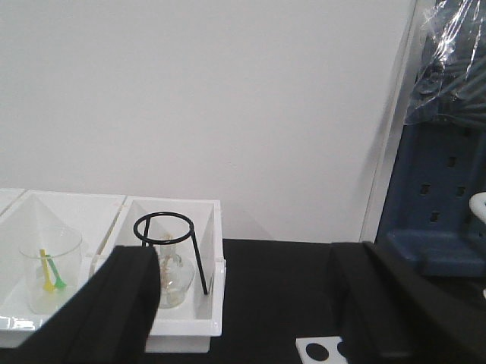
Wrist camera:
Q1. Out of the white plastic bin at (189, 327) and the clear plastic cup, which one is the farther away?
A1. the clear plastic cup

